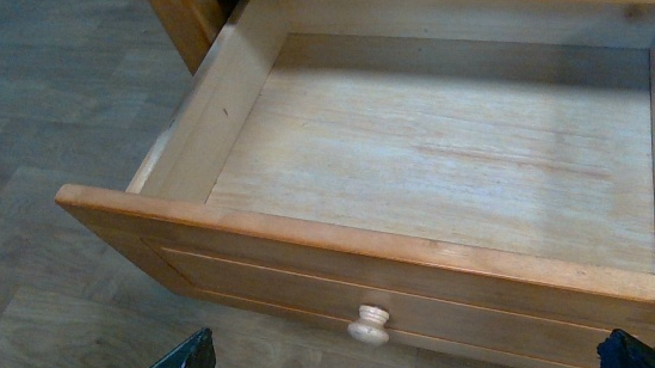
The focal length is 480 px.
(1) Toward the drawer seen at (432, 170), does the round knob need to move up or down in the image?
Solution: Up
(2) Which horizontal direction should the drawer seen at (432, 170) be moved so that it is in the centre of the image, not off to one side?
Solution: Left
(3) Quick check: is the round knob more than 0.34 inches wide? Write 1 for yes and 0 for no.
Solution: 1
